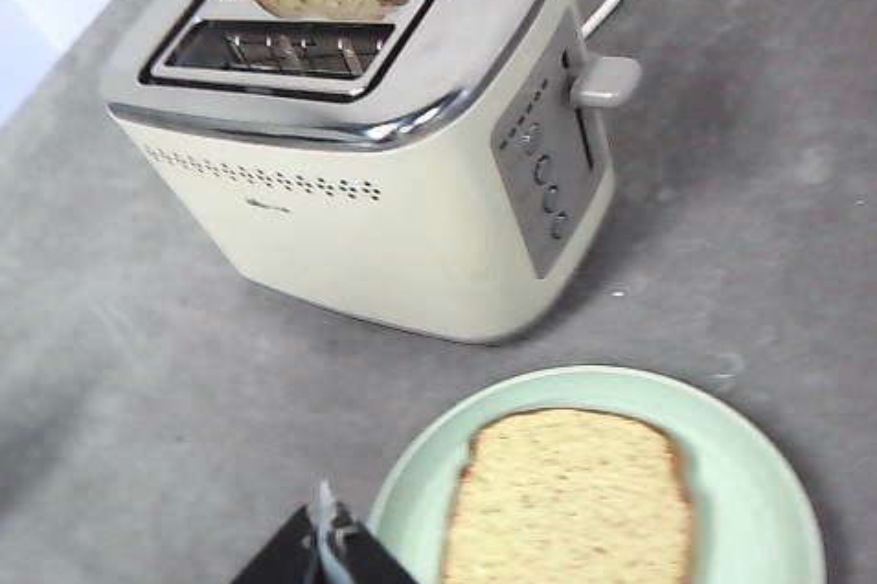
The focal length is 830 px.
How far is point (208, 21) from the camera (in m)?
0.471
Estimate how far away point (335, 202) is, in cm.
41.2
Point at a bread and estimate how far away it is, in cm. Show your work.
Position in the image: (569, 551)
Endpoints: (447, 545), (689, 553)
Size in the image = √((689 − 447)² + (553 − 545)²) = 242 px
True size ≈ 10.9 cm
Depth = focal length × true size / size in the image = 830 × 10.9 / 242 = 37.4 cm
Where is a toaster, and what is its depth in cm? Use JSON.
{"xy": [396, 166], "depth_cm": 36.8}
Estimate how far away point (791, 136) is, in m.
0.486
